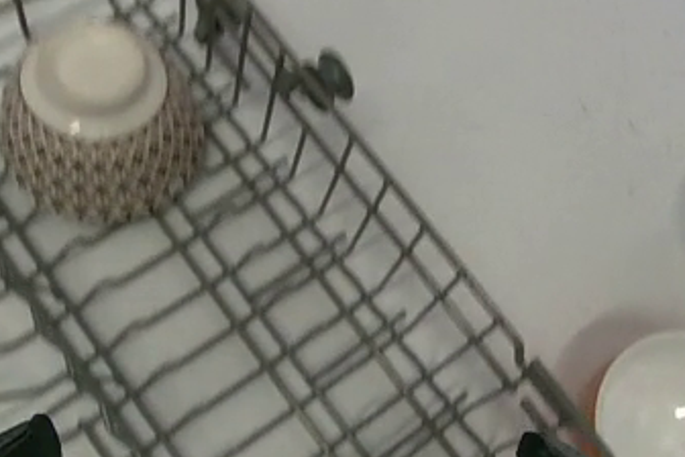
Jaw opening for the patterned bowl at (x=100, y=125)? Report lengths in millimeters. Roughly 101 millimeters.
